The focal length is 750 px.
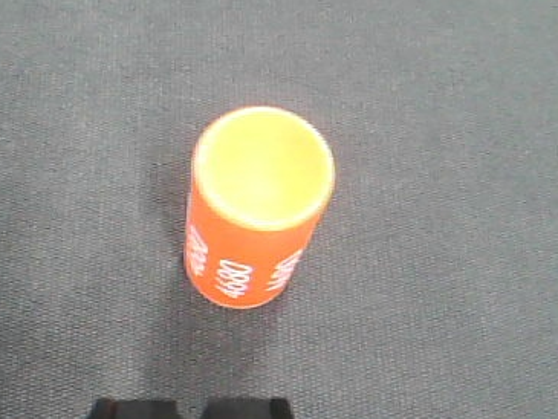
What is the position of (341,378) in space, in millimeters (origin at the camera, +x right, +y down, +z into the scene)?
(22, 61, 280)

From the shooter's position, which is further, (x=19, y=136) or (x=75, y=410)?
(x=19, y=136)

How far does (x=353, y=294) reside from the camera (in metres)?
0.295

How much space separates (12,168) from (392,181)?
154 millimetres

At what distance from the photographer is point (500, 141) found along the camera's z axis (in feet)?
1.096

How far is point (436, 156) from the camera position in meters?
0.327

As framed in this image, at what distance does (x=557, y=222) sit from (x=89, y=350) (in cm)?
19.0

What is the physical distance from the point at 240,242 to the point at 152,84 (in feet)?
0.411

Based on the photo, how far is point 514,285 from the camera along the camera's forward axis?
1.004 ft

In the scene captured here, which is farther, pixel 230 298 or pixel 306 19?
pixel 306 19

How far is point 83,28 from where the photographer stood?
33.4 cm

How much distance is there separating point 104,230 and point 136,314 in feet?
0.122

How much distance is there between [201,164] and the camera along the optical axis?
0.223 meters

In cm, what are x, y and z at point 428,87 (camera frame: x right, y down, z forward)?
(6.3, -5.2, 34.2)

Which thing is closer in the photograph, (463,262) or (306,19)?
(463,262)

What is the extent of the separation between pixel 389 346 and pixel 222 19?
161 mm

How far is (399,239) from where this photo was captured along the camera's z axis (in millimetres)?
308

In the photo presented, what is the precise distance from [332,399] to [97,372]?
0.085m

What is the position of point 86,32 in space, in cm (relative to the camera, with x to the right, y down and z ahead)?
(-8.5, -7.9, 33.3)

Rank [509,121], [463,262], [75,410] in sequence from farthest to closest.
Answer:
1. [509,121]
2. [463,262]
3. [75,410]

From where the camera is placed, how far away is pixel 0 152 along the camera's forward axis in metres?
0.302

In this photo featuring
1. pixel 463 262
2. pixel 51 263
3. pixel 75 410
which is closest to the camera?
pixel 75 410

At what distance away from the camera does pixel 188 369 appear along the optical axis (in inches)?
10.69
